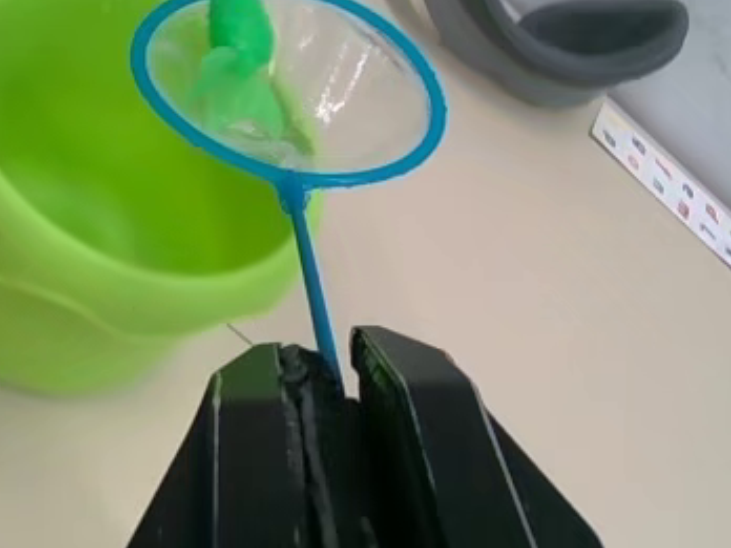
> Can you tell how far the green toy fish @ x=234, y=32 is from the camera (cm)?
19.6
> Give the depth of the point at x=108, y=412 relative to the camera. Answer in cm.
27.9
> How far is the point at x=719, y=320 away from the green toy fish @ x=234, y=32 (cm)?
46.6
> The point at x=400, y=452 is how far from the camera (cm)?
6.8
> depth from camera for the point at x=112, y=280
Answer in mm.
204
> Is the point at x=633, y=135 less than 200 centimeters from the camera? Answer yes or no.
yes
